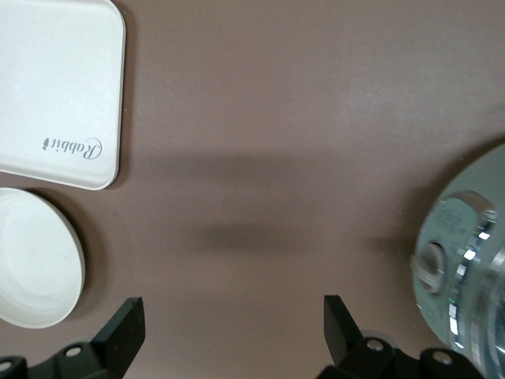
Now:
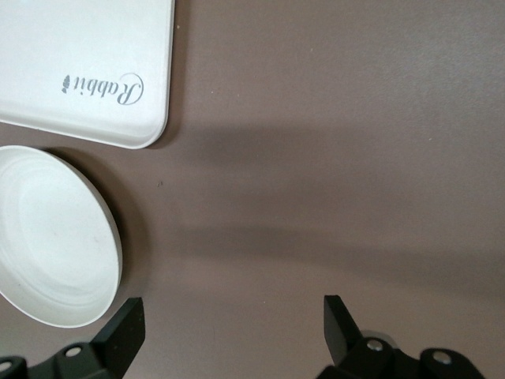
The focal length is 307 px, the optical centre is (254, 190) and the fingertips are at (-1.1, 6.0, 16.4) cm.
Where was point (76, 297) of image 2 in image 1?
[47, 303]
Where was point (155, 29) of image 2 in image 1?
[109, 109]
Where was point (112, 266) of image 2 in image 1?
[77, 277]
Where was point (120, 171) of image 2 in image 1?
[84, 205]
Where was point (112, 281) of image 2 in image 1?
[76, 289]
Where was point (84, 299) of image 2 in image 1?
[52, 305]
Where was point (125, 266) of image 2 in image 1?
[87, 277]
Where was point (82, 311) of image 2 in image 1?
[51, 314]
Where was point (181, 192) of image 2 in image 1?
[130, 219]
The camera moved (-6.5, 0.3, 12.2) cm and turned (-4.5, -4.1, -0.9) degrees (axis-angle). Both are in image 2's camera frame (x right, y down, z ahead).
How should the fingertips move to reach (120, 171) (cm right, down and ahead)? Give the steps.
Match in image 1: (84, 205)
Lens distortion: small
Without the rotation = (84, 205) rotated by (4.5, 4.1, 0.9) degrees = (112, 178)
Parallax in x = 112 - 120 = -8 px, too small to triangulate
Depth by eye ≈ 28.8 cm
Right of the camera = (x - centre x) × depth / focal length = (120 - 254) × 28.8 / 307 = -12.6 cm
Down from the camera = (y - centre y) × depth / focal length = (171 - 190) × 28.8 / 307 = -1.8 cm
Offset = (right, down, depth) - fingertips = (-12.6, -1.8, 28.8) - (-1.1, 6.0, 16.4) = (-11.5, -7.8, 12.4) cm
Between the fingers? no
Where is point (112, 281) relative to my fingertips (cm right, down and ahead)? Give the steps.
Match in image 1: (76, 289)
Lens distortion: small
Without the rotation = (76, 289) rotated by (4.5, 4.1, 0.9) degrees = (106, 257)
Parallax in y = 257 - 281 = -24 px
Pixels from centre = 257 - 190 = 67 px
Depth = (focal length × move down - pixels from centre × move ahead) / parallax = (307 × 0.3 - 67 × 12.2) / (-24) = (92.1 - 817.4) / (-24) = -725.3 / (-24) = 30.2 cm
Right of the camera = (x - centre x) × depth / focal length = (112 - 254) × 30.2 / 307 = -14.0 cm
Down from the camera = (y - centre y) × depth / focal length = (281 - 190) × 30.2 / 307 = 9.0 cm
Offset = (right, down, depth) - fingertips = (-14.0, 9.0, 30.2) - (-1.1, 6.0, 16.4) = (-12.9, 3.0, 13.8) cm
Between the fingers? no
